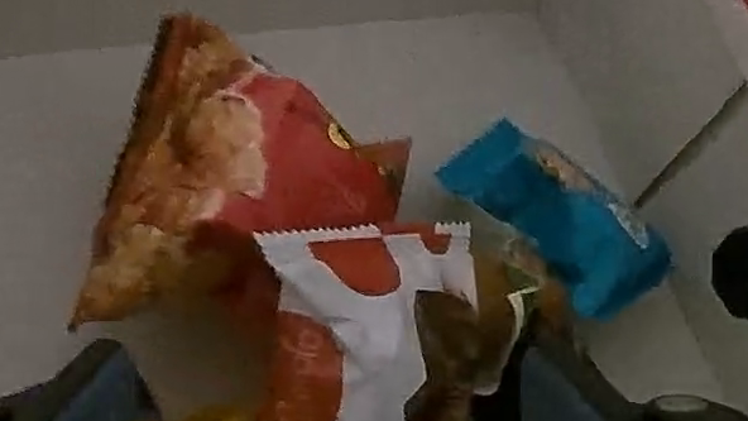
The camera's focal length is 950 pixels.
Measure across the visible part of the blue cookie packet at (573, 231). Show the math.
Real size ≈ 7.8 cm
Edges: (475, 139), (641, 296)
Apparent size = √((641 − 475)² + (296 − 139)²) = 228 px
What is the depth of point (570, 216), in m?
0.293
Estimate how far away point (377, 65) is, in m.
0.359
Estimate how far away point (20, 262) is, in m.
0.279
